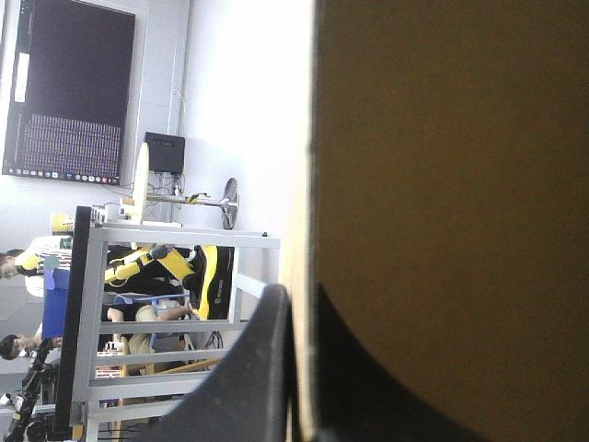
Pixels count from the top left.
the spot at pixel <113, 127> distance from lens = 4.99 meters
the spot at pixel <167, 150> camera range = 5.12 meters
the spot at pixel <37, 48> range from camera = 4.74 meters
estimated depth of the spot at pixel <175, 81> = 5.31 meters
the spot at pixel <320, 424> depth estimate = 0.06 meters
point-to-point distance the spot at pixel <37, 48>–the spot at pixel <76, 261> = 4.18 meters
